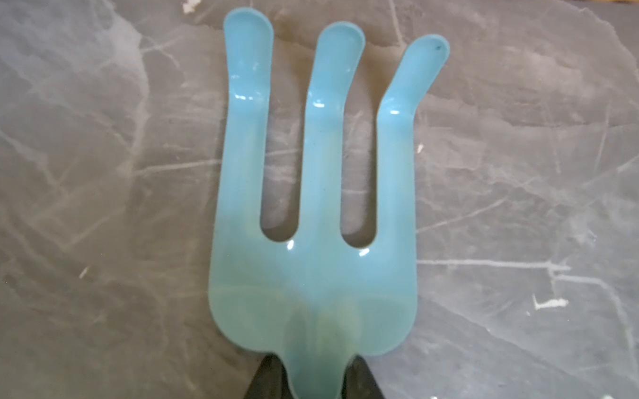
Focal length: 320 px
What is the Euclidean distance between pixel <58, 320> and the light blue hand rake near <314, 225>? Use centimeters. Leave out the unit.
8.0
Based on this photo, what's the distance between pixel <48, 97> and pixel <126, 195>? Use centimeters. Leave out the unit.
3.9
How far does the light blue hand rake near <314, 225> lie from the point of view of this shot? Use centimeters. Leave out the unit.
10.2
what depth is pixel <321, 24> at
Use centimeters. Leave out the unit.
11.8
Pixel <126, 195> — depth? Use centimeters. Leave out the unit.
9.8
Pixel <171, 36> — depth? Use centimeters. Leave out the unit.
10.7
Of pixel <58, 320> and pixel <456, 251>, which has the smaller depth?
pixel <58, 320>
